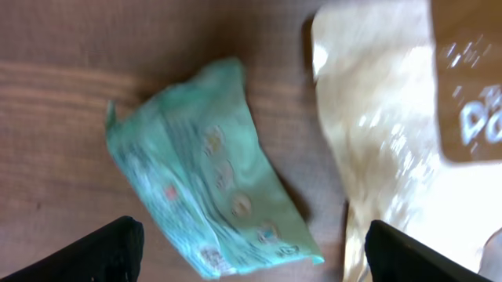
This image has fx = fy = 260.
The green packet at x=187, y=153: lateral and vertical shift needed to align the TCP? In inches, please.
1.1 inches to the left, then 0.7 inches up.
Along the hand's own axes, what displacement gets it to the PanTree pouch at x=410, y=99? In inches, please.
2.5 inches to the right, then 1.7 inches up, then 1.0 inches forward.
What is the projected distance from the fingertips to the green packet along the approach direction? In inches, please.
Approximately 1.1 inches.
